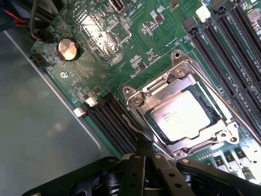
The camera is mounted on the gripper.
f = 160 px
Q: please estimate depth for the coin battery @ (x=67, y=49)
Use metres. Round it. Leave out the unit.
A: 0.15
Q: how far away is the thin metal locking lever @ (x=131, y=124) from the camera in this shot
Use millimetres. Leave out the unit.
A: 167
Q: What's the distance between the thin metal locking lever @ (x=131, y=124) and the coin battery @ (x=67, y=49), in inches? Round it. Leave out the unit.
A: 4
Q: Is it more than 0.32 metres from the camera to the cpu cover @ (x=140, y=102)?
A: no
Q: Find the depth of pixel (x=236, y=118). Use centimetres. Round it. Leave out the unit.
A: 14
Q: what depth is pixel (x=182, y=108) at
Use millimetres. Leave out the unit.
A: 142
